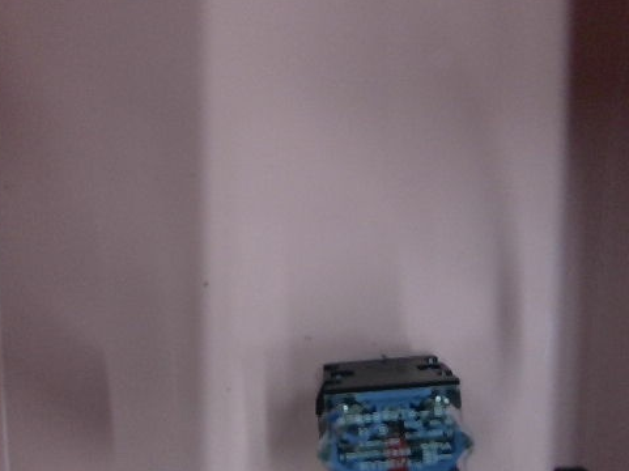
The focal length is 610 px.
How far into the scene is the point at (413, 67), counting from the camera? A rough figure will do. 0.16 m
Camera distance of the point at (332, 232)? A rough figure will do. 0.17 m
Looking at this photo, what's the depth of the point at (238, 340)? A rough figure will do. 0.17 m
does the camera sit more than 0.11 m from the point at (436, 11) yep
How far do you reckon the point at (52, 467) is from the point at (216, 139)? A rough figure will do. 0.10 m
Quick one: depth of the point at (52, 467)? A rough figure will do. 0.17 m
